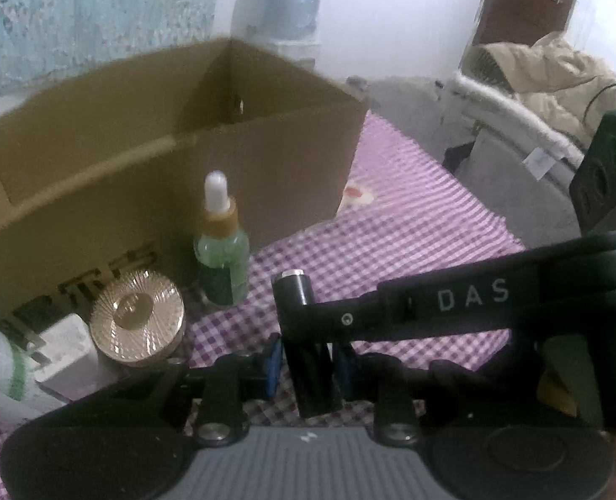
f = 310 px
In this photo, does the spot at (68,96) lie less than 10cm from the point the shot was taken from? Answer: no
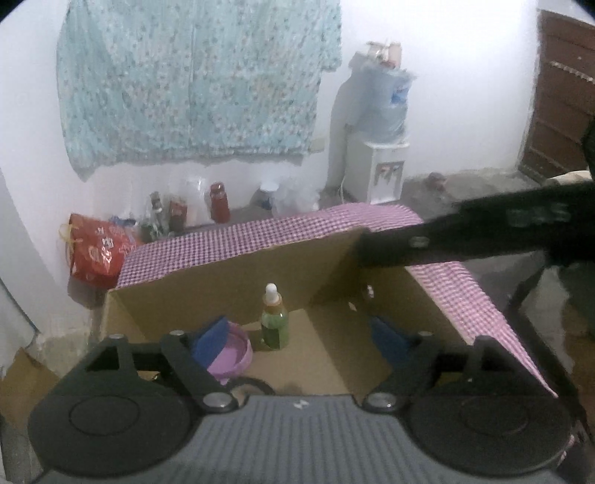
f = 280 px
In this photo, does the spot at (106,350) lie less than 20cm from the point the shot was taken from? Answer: yes
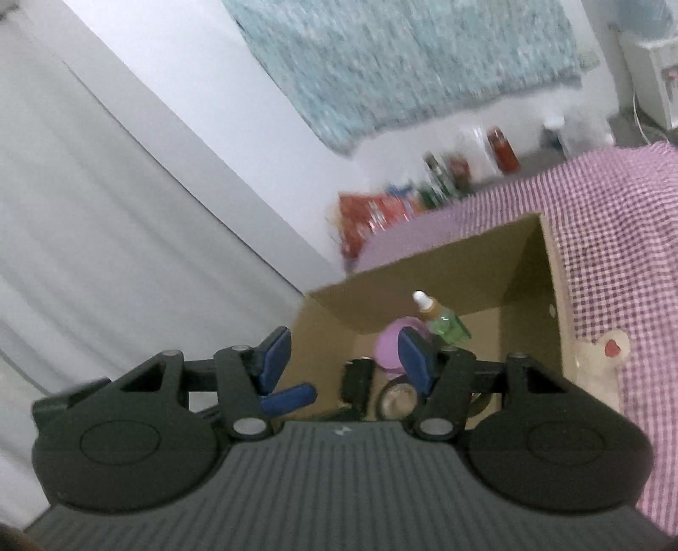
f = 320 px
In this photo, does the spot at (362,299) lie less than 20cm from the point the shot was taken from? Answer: no
